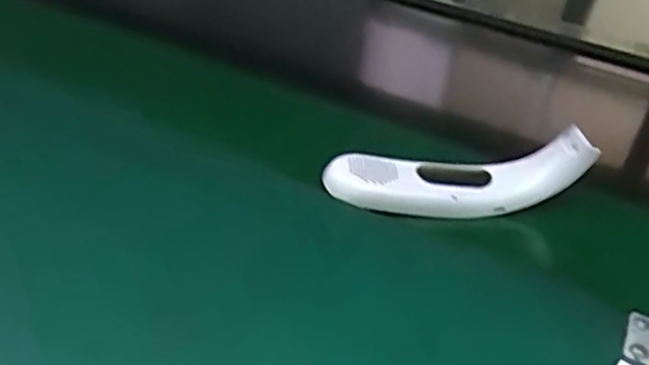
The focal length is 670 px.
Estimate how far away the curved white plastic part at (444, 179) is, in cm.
50.6
